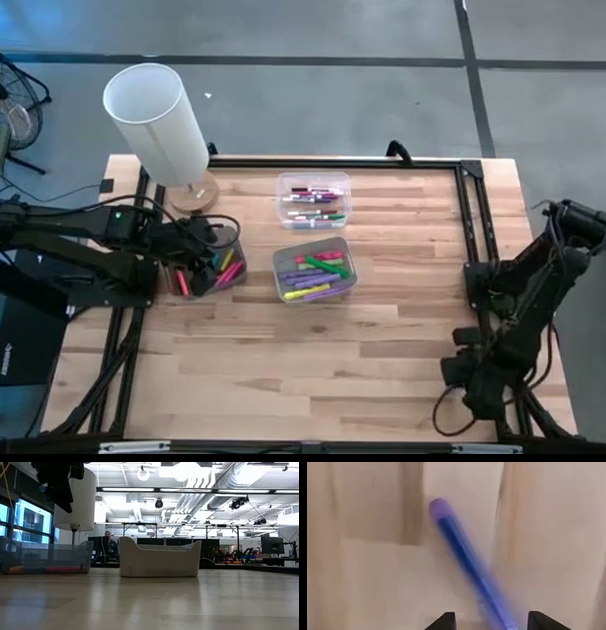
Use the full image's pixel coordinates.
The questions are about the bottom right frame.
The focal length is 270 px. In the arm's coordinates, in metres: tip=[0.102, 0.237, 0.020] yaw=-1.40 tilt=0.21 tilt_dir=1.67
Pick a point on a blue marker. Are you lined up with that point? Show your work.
Blue marker: pixel (472, 576)
Going straight down, the gripper lands at: (505, 584)
Gap right in the picture ≈ -0.019 m
Gap up in the picture ≈ 0.003 m
Picture right, in the arm's axes = (cos(yaw), sin(yaw)) = (cos(-1.40), sin(-1.40)) = (0.170, -0.985)
Picture up, in the arm's axes = (-sin(yaw), cos(yaw)) = (0.985, 0.170)
Move = gap right × picture right + gap up × picture up = -0.019 × (0.170, -0.985) + 0.003 × (0.985, 0.170) = (0.000, 0.019) m
Target = tip + move = (0.102, 0.237) + (0.000, 0.019) = (0.102, 0.256) m
Length of the move = √(0.000² + 0.019²) = 0.019 m
Lined up (within 0.02 m)? 0.019 < 0.02, so yes
